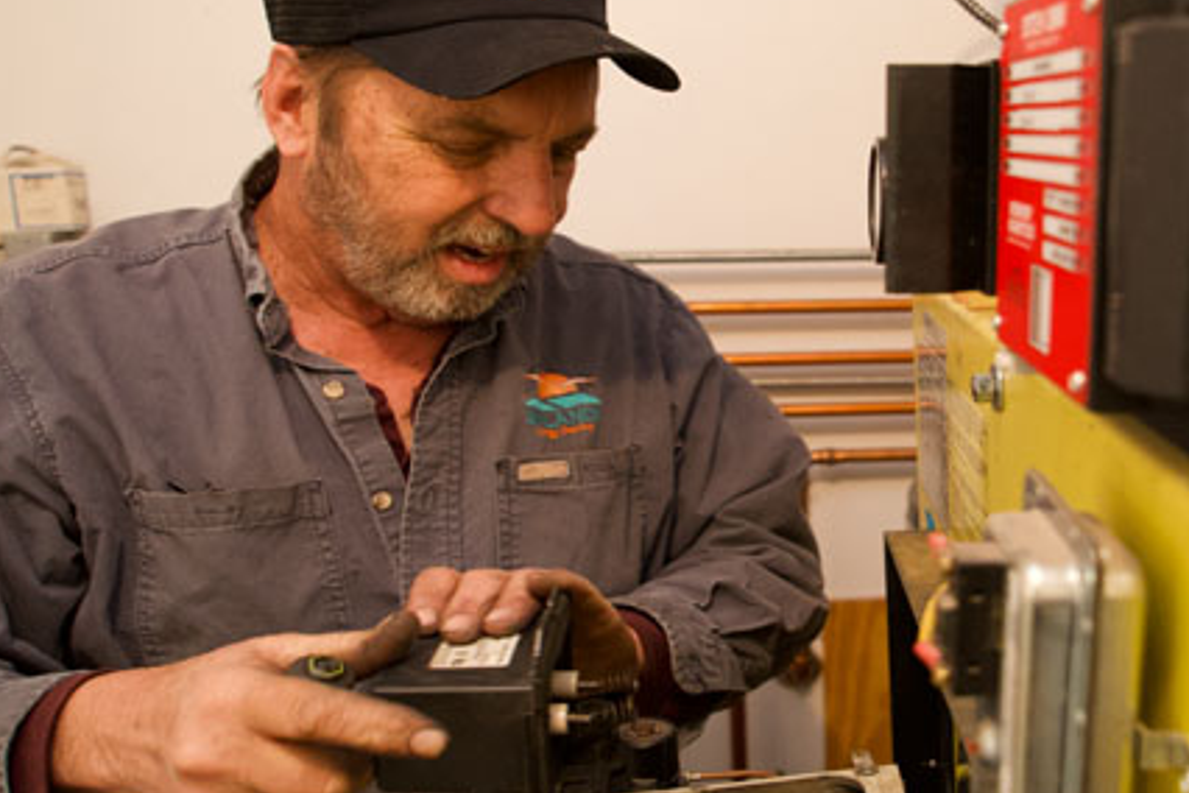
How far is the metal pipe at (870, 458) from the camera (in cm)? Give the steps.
Edges: (811, 457), (916, 457)
True size ≈ 19.1 cm
Size in pixels = 916 − 811 = 105 px
Focal length ≈ 1150 px
Depth = focal length × true size / size in pixels = 1150 × 19.1 / 105 = 209.2 cm
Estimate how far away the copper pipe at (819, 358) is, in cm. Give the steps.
Edges: (729, 361), (913, 356)
True size ≈ 33.2 cm
Size in pixels = √((913 − 729)² + (361 − 356)²) = 184 px
Depth = focal length × true size / size in pixels = 1150 × 33.2 / 184 = 207.5 cm
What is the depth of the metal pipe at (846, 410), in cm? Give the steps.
Edges: (781, 411), (915, 407)
True size ≈ 24.3 cm
Size in pixels = √((915 − 781)² + (411 − 407)²) = 134 px
Depth = focal length × true size / size in pixels = 1150 × 24.3 / 134 = 208.5 cm
